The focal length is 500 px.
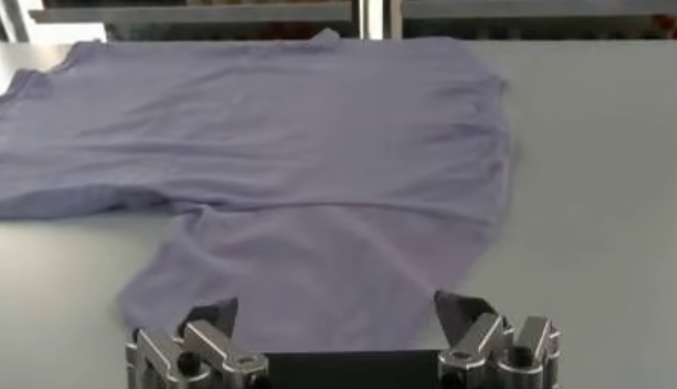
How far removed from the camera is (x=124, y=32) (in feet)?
5.083

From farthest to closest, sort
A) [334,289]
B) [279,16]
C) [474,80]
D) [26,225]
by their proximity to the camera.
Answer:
[279,16], [474,80], [26,225], [334,289]

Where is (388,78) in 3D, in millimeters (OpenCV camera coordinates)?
(54, -127, 552)

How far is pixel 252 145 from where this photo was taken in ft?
1.420

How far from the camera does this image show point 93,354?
0.843 feet

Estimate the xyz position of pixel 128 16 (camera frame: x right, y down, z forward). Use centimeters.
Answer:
(-53.3, -45.3, 124.9)

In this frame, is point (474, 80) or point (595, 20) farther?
point (595, 20)

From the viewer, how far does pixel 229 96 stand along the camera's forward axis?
53.8 cm

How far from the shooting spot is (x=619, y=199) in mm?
347

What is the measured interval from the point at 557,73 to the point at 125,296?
0.470 meters

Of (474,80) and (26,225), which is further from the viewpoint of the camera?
(474,80)

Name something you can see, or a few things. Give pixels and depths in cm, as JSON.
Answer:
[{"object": "shirt", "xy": [291, 156], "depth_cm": 41.5}]

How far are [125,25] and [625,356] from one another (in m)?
1.637

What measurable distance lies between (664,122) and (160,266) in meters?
0.422

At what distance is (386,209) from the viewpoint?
1.143 feet

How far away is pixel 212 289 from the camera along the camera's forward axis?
0.291 meters

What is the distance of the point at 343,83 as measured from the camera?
54.0cm

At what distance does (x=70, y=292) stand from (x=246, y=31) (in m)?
1.238
